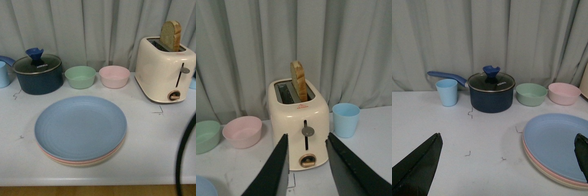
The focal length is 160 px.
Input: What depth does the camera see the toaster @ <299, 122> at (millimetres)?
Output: roughly 323 millimetres
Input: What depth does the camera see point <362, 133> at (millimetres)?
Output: roughly 504 millimetres
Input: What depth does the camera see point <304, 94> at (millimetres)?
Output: roughly 386 millimetres
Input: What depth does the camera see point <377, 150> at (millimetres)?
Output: roughly 439 millimetres
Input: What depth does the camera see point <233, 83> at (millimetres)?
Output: roughly 492 millimetres
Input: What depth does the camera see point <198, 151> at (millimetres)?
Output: roughly 446 millimetres
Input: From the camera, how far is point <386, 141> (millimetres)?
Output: roughly 467 millimetres
